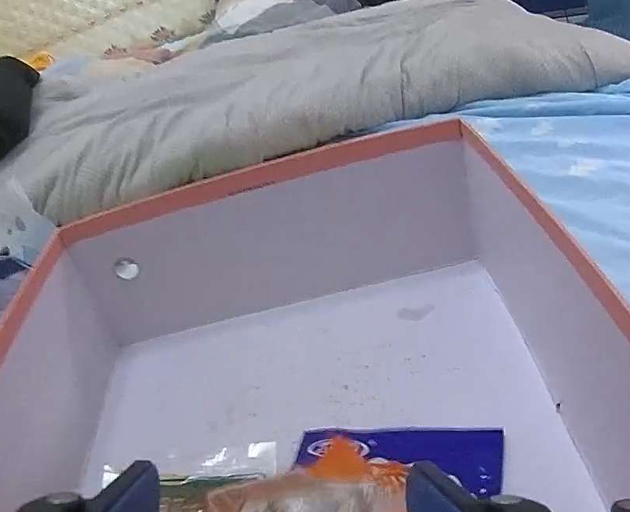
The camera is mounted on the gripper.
Depth reading at the point at <63, 284>?
Answer:
38.7 cm
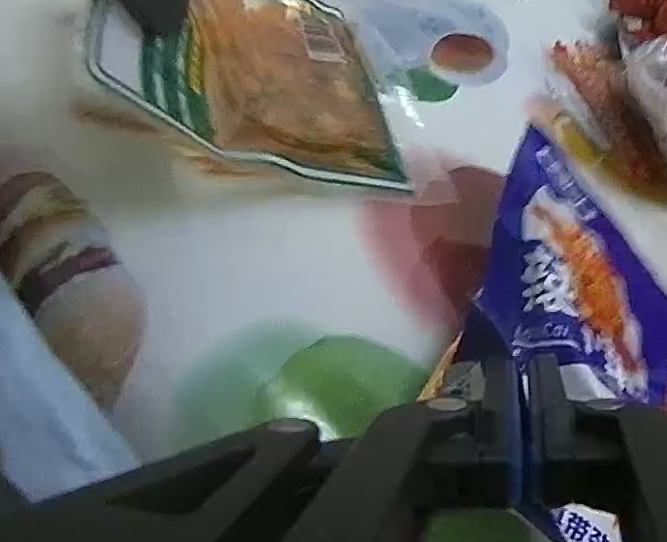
Depth reading at the point at <64, 436>?
Answer:
19.2 cm
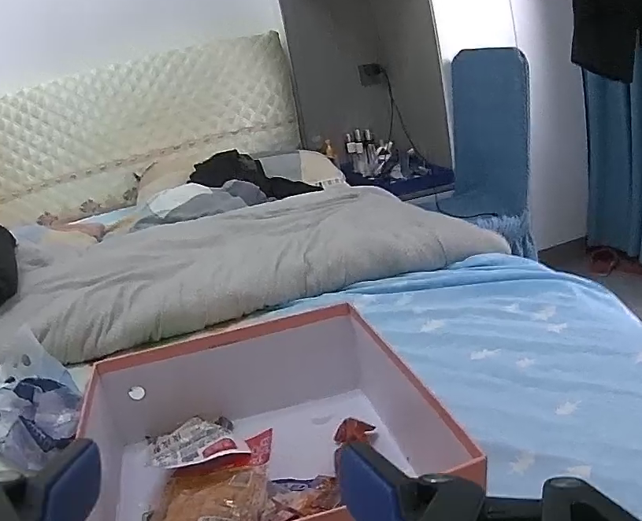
Depth reading at the point at <456, 500>?
Answer:
8.7 cm
